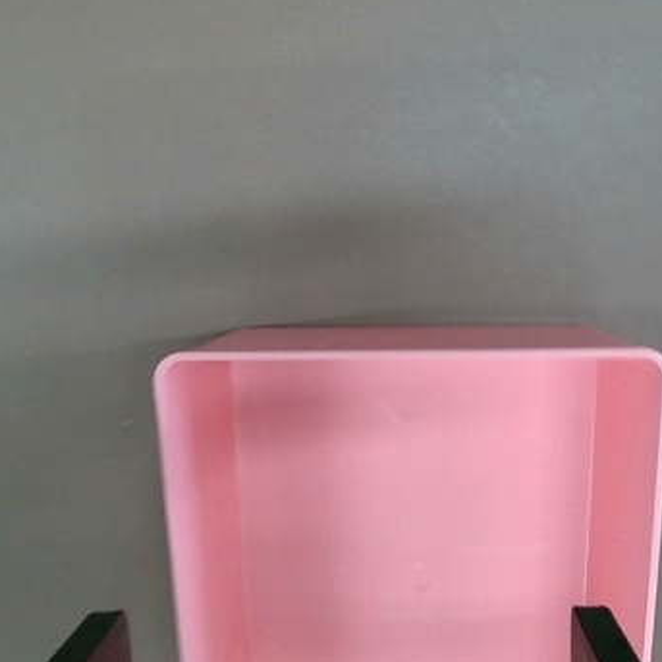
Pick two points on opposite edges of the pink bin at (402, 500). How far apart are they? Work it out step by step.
Actual span ≈ 24.0 cm
Edges: (172, 567), (657, 567)
Apparent span = 657 − 172 = 485 px
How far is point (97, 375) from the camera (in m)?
0.453
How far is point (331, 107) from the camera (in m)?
0.415
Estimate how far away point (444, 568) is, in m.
0.476
